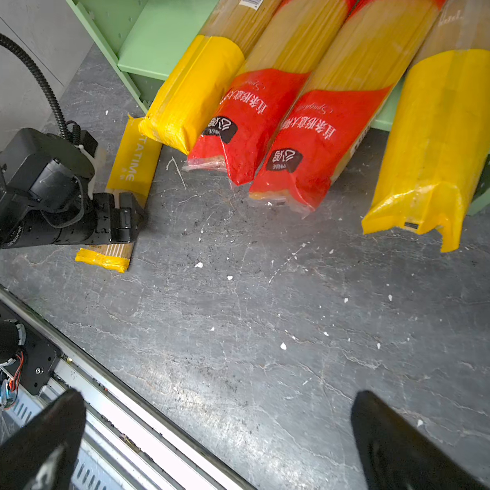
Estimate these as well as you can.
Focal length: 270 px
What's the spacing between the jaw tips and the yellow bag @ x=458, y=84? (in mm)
287 millimetres

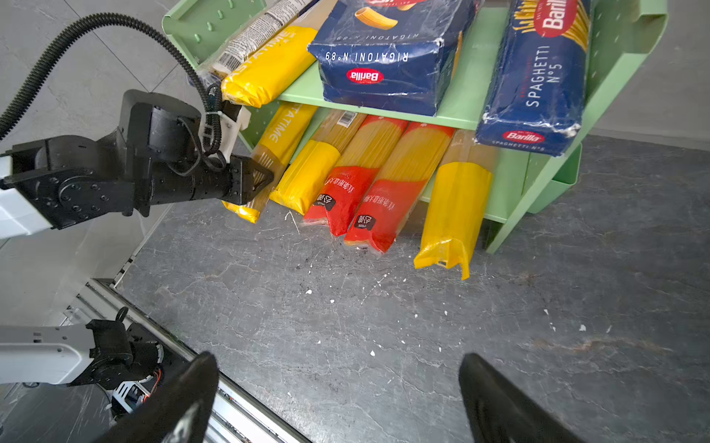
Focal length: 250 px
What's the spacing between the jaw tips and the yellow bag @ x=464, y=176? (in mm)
334 millimetres

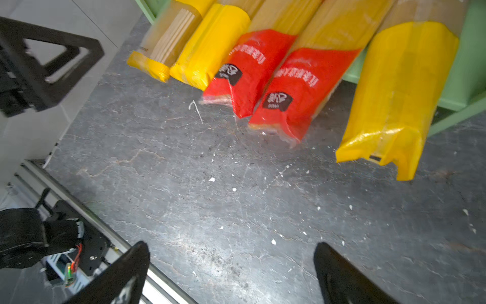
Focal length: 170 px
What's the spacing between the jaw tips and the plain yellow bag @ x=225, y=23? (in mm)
276 millimetres

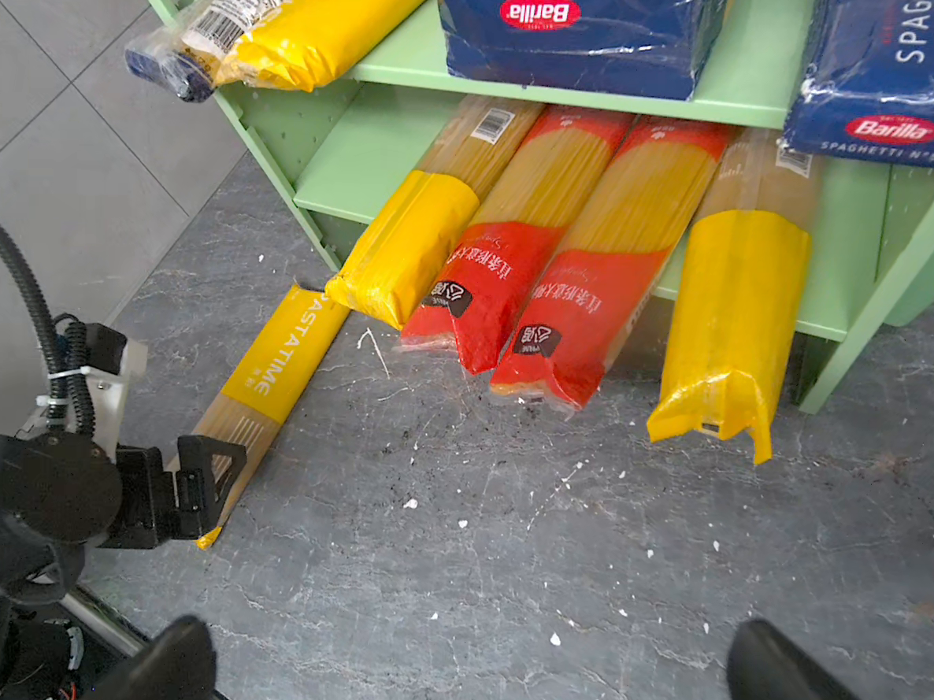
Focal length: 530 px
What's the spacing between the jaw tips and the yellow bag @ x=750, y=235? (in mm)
333 millimetres

